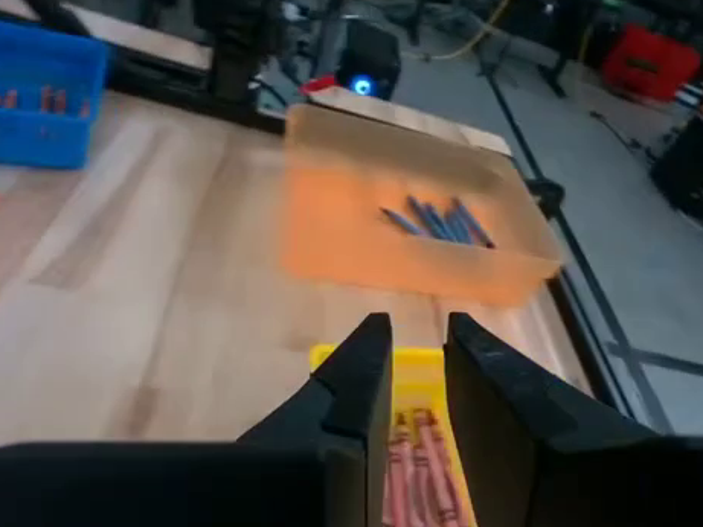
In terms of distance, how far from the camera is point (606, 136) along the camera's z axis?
12.486ft

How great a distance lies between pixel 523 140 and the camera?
3.18 m

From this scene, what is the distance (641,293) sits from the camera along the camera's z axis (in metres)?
2.21

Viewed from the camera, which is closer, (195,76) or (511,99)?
(195,76)

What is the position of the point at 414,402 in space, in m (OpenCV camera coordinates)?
(0.043, 0.095, 0.335)

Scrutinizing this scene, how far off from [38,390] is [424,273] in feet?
0.93

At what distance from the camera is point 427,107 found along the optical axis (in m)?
3.09

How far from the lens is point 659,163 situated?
3.25 metres

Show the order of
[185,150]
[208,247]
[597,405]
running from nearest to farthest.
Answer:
[597,405], [208,247], [185,150]

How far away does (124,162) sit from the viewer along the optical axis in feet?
1.51

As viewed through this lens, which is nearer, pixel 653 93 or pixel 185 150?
pixel 185 150

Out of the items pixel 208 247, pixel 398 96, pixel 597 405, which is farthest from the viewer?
pixel 398 96

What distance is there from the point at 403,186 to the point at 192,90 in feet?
0.84

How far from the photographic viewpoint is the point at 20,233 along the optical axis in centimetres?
36.5

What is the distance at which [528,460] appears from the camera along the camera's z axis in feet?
0.21

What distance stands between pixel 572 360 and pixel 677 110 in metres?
5.21

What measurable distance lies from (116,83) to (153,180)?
0.16 metres

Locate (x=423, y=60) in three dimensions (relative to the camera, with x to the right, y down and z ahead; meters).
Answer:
(0.558, -1.576, 3.781)

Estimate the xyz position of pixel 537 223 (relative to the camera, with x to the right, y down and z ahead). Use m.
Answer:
(0.184, -0.040, 0.478)

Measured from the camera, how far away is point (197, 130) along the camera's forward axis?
536mm

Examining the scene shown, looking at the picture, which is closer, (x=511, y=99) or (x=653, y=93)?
(x=511, y=99)

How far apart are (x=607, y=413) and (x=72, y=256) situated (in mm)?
380

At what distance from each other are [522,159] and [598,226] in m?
0.63
